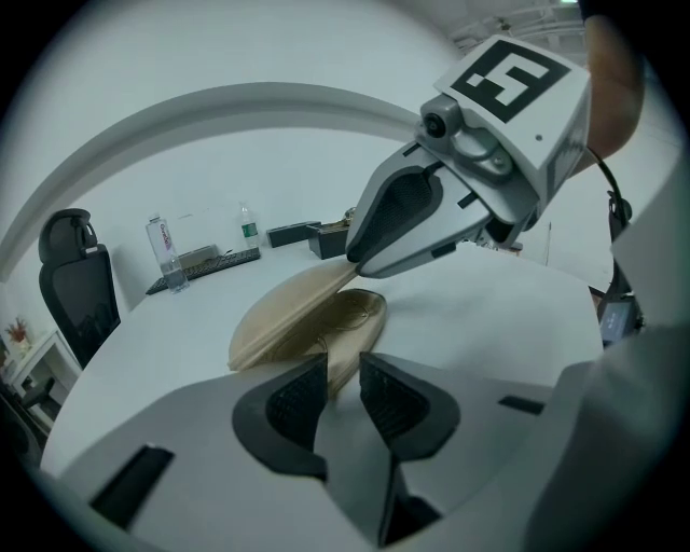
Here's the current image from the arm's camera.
- which of pixel <331, 210> and pixel <281, 160> does the camera see from farther away
- Pixel <331, 210>, I'd say.
- Can you tell how far pixel <359, 322> is from the camera?
- Looks like 171 millimeters.
- Would you say pixel <390, 205> or pixel <346, 216> is farther from the camera?
- Pixel <346, 216> is the more distant one.
- Tell me the distance from the viewpoint to pixel <368, 161>.
- Approximately 875 millimeters.
- please estimate depth for pixel <408, 320>
- Pixel <408, 320> sits about 185 millimeters away.
- Pixel <346, 216> to pixel <368, 161>, how far?
- Estimated: 660 millimeters.
